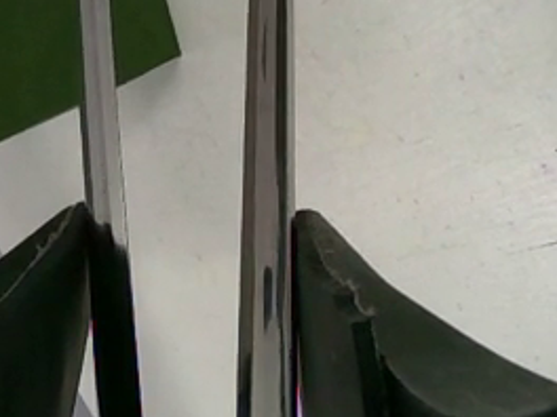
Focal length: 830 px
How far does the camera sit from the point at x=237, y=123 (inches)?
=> 19.4
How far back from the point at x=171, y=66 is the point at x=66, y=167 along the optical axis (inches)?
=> 8.0
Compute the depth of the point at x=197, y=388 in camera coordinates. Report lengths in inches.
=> 28.5
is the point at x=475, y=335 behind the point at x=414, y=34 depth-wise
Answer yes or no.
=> yes
